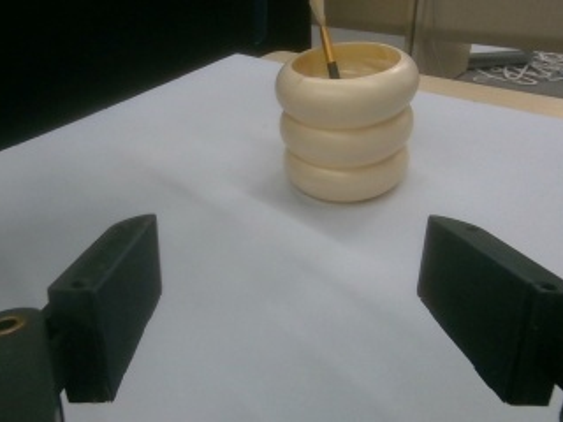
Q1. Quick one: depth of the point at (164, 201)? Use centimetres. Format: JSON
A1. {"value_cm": 33.4}

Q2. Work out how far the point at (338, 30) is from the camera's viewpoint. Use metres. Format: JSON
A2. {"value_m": 1.918}

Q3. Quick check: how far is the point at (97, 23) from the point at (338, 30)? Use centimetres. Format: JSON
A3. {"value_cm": 163.5}

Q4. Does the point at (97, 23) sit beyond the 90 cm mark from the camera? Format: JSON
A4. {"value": false}

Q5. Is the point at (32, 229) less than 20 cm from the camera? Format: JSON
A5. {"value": false}

